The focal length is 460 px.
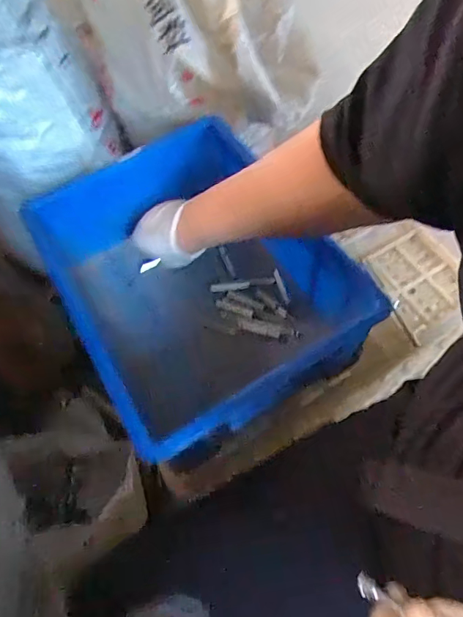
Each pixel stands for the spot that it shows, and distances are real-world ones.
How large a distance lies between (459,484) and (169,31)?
558 millimetres

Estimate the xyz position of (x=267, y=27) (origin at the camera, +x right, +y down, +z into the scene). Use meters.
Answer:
(0.054, -0.418, 0.682)

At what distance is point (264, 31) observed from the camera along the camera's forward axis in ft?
2.255

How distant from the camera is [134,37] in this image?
1.855 ft

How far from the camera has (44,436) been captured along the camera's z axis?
2.199ft

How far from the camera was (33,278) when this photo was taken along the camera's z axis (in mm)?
666

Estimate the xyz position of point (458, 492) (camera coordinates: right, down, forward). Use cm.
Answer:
(12.4, 10.1, 25.0)

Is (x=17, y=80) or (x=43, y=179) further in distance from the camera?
(x=43, y=179)

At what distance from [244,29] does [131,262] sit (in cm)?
32.2

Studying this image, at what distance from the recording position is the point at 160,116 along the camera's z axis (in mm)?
682

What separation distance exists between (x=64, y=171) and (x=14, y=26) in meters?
0.192

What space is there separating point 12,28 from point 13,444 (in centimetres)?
54.6

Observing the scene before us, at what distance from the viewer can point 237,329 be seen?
562 millimetres

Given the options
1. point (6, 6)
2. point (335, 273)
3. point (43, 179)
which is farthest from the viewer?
point (43, 179)

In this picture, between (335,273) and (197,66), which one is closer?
(335,273)

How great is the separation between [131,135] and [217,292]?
14.19 inches

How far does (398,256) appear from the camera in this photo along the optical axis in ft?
1.974

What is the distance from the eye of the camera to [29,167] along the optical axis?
665 mm

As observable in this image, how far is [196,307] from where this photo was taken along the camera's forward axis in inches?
23.23

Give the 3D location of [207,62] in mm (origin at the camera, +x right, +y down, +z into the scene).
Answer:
(-29, -303, 564)

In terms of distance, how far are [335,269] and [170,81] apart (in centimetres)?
32.9

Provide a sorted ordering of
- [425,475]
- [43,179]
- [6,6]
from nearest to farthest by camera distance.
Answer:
1. [425,475]
2. [6,6]
3. [43,179]

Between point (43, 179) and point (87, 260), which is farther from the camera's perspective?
point (43, 179)
